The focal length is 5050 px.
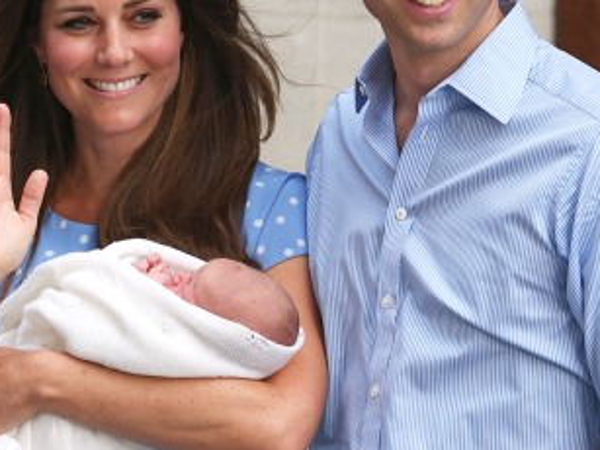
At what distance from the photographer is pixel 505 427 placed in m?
5.46

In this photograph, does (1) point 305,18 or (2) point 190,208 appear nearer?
(2) point 190,208

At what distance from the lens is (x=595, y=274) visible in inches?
208

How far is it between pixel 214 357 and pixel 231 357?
2 cm

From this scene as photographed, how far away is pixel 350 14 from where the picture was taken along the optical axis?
8.48 metres

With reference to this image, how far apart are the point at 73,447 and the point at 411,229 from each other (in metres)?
0.52

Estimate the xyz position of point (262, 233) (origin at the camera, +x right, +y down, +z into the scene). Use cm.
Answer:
(-5, 1, 622)

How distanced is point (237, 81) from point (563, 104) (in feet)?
3.46

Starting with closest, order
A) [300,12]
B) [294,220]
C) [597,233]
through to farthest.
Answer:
[597,233]
[294,220]
[300,12]

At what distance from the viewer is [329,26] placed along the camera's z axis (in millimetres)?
8483

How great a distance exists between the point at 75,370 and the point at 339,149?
46 centimetres

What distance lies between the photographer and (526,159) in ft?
17.9

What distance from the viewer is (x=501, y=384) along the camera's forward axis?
17.9ft

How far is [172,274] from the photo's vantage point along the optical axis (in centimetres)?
596

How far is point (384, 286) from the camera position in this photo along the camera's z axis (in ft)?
18.6

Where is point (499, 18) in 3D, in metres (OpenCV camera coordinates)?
(0.23, -0.24, 5.76)

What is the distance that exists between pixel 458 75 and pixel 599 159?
0.31 meters

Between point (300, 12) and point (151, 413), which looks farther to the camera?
point (300, 12)

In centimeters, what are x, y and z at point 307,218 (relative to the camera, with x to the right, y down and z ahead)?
(1, -1, 623)

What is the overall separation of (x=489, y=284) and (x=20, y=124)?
1279 mm

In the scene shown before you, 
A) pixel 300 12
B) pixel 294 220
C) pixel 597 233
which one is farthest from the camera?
pixel 300 12

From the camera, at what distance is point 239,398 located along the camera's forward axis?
5.83 metres
